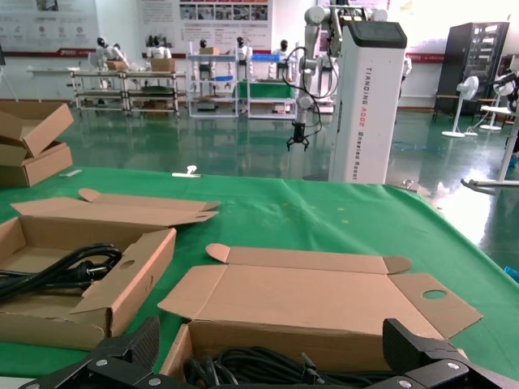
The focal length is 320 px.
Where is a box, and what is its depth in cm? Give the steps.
Location: (287, 301)
Opposite edges: (170, 312), (462, 299)
Apparent size = √((462 - 170)² + (312 - 299)²) = 292 px
Physical size ≈ 33.2 cm
Distance from the camera = focal length · physical size / apparent size = 320 · 33.2 / 292 = 36.4 cm
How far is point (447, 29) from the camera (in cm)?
511.2
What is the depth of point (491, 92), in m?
4.855
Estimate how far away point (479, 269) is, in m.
0.496
